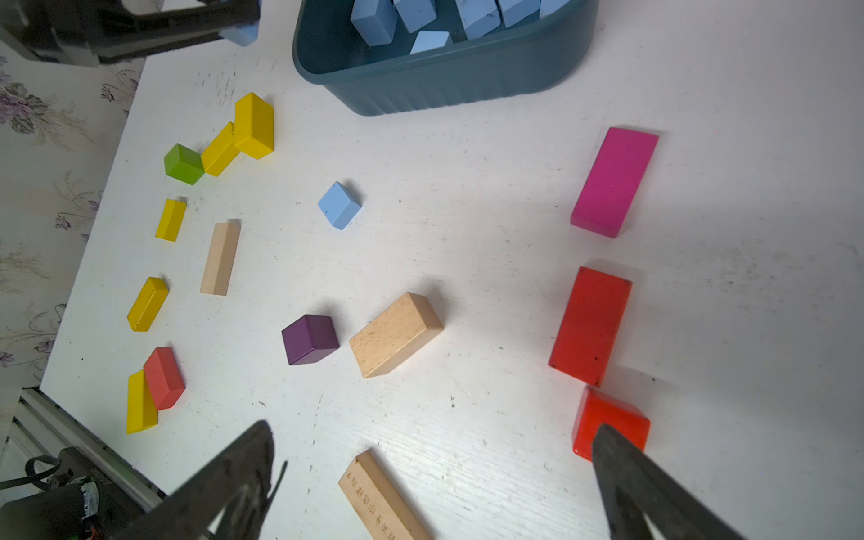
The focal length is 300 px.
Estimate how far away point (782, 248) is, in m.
0.160
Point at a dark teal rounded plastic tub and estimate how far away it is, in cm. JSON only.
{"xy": [520, 59], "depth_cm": 19.8}
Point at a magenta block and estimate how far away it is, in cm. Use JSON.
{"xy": [622, 160], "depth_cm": 18.6}
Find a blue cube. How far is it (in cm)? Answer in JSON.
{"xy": [340, 207], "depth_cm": 27.1}
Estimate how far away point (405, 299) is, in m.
0.211
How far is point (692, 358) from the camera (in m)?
0.167
